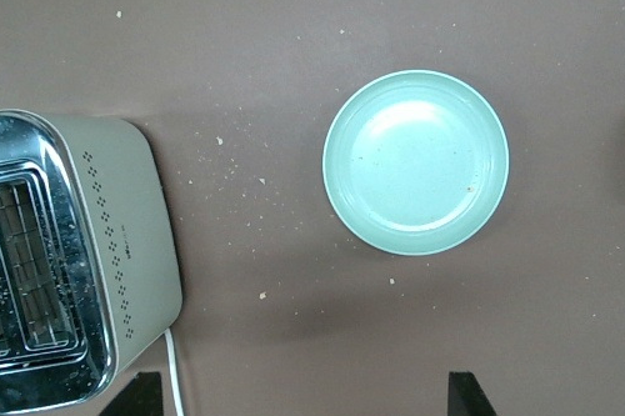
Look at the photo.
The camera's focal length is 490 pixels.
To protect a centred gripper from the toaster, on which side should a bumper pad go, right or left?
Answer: Left
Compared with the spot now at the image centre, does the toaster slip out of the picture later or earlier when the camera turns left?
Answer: Later
